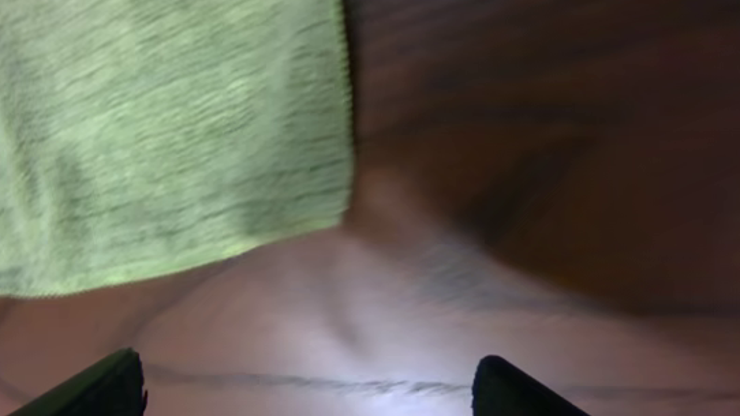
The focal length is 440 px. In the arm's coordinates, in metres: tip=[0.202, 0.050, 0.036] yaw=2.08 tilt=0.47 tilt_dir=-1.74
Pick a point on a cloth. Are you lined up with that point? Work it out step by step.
Cloth: at (107, 134)
Going straight down, the gripper lands at: (362, 316)
Offset right in the image ~ -0.097 m
Offset up in the image ~ 0.058 m
Image right, in the arm's axes = (cos(yaw), sin(yaw)) = (cos(2.08), sin(2.08)) = (-0.487, 0.873)
Image up, in the arm's axes = (-sin(yaw), cos(yaw)) = (-0.873, -0.487)
Move = offset right * image right + offset up * image up = -0.097 * (-0.487, 0.873) + 0.058 * (-0.873, -0.487) = (-0.003, -0.113) m
Target = tip + move = (0.202, 0.050) + (-0.003, -0.113) = (0.199, -0.063) m
Length of the move = sqrt((-0.003)**2 + (-0.113)**2) = 0.113 m
Lined up (within 0.02 m)? 0.113 >= 0.02, so no
